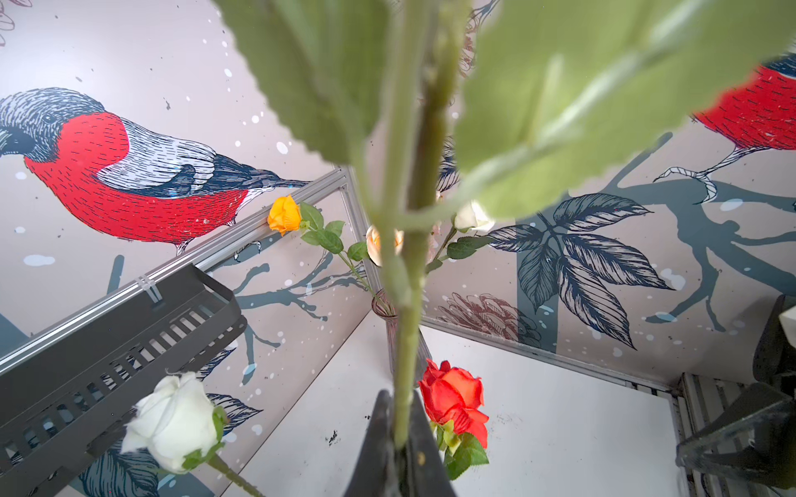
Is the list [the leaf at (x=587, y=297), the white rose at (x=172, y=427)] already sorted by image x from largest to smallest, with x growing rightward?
Yes.
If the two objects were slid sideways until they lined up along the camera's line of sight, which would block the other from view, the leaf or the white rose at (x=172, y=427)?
The white rose.
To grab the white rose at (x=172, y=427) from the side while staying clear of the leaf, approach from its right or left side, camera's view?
Left.
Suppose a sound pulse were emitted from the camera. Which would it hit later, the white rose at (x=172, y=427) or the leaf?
The leaf.
